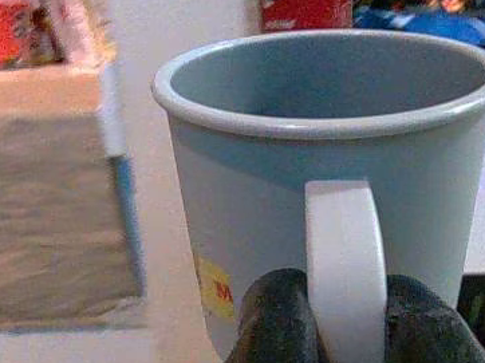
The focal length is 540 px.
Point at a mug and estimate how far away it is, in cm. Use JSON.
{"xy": [328, 146], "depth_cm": 9.6}
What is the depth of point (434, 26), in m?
0.98
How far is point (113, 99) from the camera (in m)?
0.38
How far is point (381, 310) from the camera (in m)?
0.08
